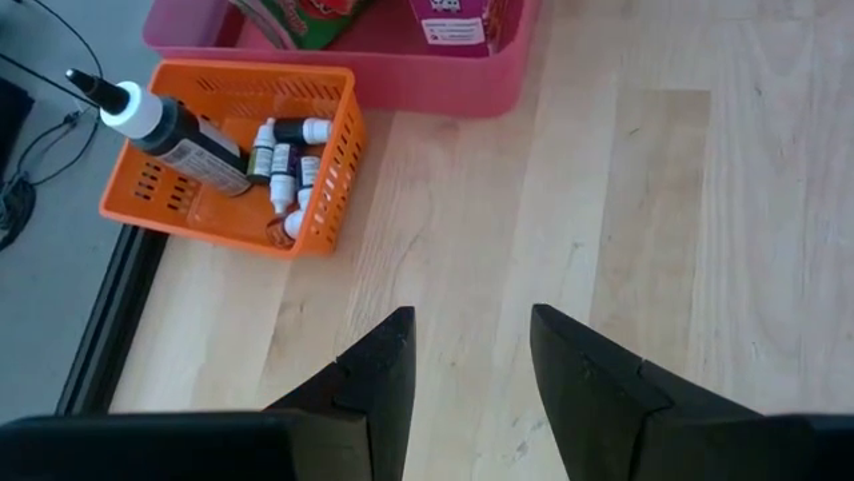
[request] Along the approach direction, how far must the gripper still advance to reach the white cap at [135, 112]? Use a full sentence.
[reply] The gripper's remaining advance to be level with the white cap at [135, 112] is 13.7 cm.
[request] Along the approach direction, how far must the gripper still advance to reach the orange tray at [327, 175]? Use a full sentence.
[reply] The gripper's remaining advance to be level with the orange tray at [327, 175] is 14.4 cm.
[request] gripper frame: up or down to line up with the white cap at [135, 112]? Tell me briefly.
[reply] You'd move up.
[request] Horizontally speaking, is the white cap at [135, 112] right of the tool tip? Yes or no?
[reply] no
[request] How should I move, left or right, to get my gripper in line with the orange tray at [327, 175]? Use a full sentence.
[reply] Compared with the jaws, the orange tray at [327, 175] is off to the left.
